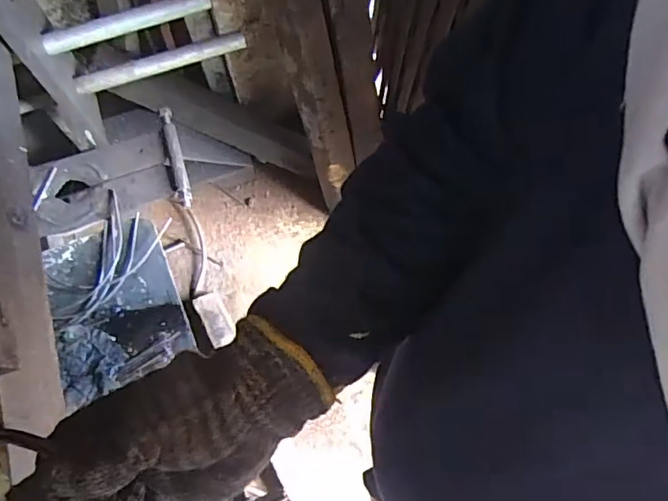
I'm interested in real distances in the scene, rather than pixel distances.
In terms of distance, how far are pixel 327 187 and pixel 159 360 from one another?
1.851ft

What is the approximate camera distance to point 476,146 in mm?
302

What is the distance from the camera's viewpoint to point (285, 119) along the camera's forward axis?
4.446ft

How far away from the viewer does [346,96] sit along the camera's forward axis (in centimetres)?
111.7

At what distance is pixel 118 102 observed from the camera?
110.8 cm

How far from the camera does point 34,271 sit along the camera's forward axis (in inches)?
19.36

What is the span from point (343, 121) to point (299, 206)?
33.4 cm

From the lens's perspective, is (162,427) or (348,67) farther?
(348,67)

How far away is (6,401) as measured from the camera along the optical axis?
42.7 cm

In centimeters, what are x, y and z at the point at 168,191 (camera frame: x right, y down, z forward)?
(-30.0, -10.7, 96.0)

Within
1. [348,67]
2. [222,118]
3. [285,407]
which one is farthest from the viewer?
[222,118]

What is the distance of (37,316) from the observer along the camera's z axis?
480 millimetres

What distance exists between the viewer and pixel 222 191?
1.366m

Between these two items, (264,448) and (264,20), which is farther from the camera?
(264,20)

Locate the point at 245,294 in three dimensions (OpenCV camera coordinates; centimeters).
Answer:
(-21.9, 10.7, 131.6)

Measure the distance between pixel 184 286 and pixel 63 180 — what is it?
16.94 inches

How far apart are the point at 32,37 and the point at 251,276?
0.796 meters

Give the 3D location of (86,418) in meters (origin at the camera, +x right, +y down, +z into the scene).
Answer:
(-0.148, 0.101, 0.314)

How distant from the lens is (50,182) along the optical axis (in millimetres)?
950

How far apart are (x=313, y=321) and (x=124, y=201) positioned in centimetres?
73.0

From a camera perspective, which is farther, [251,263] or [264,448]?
[251,263]

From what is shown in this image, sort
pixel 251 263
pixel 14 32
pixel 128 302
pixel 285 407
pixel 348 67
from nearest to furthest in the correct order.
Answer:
1. pixel 285 407
2. pixel 14 32
3. pixel 128 302
4. pixel 348 67
5. pixel 251 263

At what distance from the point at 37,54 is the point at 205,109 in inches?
21.35
